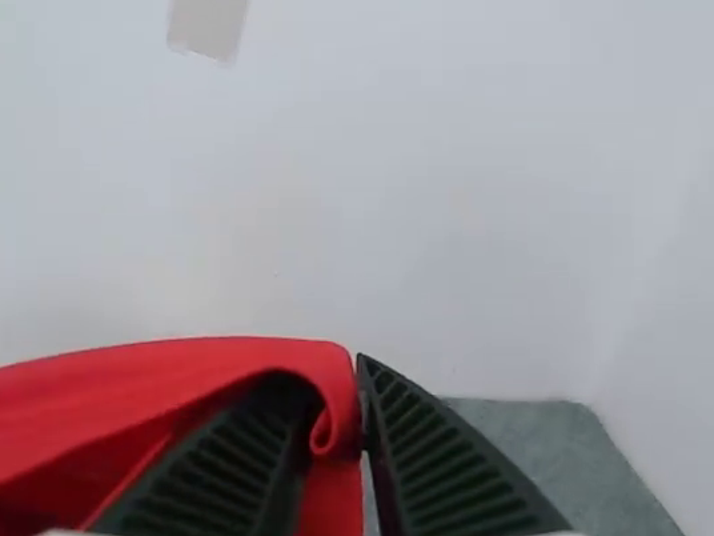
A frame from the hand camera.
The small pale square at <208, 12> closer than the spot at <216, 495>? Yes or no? no
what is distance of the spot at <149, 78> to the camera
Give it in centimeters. roughly 51.5 cm
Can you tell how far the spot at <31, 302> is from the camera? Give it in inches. roughly 23.0 in
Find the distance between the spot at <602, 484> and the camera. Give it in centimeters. roughly 60.3 cm
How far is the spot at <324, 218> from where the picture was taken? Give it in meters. roughly 0.602 m
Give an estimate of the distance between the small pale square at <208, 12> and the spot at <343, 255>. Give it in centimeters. roughly 25.6 cm
